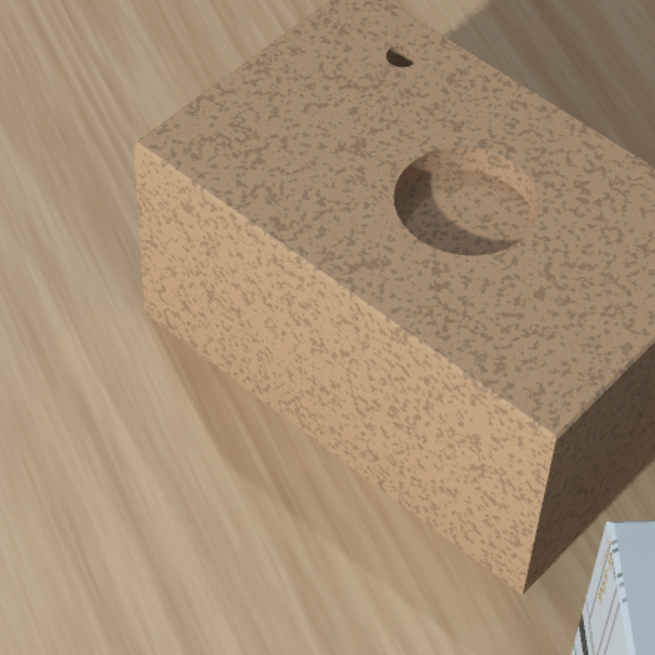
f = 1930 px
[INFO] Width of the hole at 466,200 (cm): 2.3 cm
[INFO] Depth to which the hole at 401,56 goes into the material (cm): 0.4 cm
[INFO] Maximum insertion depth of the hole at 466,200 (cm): 0.5 cm
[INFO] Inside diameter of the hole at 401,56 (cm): 0.5 cm
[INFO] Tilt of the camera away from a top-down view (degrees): 38°
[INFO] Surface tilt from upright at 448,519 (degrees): 0°
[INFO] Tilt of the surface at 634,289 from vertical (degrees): 90°
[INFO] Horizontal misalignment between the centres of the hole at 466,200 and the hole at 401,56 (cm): 3.4 cm
